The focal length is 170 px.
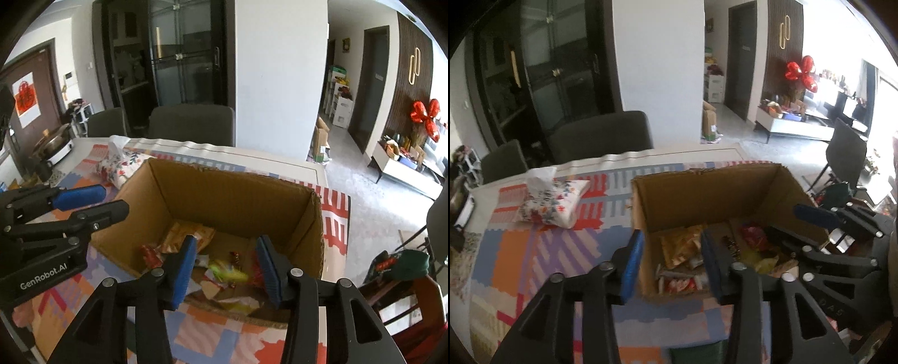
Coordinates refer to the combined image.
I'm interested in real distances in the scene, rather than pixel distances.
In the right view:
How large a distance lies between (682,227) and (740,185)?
0.13 metres

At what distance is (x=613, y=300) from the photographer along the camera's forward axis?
6.7 cm

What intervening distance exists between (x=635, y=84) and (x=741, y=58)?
2313mm

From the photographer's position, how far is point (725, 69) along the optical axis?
2.55 m

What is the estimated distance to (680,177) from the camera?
0.22 meters

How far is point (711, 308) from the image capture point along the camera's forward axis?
22.2 cm

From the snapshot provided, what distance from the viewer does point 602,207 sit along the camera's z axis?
0.38 m

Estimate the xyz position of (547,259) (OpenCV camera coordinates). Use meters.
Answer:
(-0.264, 0.147, 0.274)

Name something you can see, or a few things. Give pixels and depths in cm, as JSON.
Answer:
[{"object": "counter", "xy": [542, 252], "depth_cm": 28.4}]

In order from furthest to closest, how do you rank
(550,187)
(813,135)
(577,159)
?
1. (813,135)
2. (577,159)
3. (550,187)

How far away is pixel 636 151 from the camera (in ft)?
1.85

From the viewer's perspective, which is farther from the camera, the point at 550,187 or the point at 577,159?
the point at 577,159

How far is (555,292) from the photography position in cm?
5.6

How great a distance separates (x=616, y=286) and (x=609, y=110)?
4.477 ft

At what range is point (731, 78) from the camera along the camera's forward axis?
2.54 meters

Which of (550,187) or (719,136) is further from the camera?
(719,136)

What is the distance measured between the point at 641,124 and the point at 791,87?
7.805 ft

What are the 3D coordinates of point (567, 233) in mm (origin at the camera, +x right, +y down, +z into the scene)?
(-229, 95, 322)
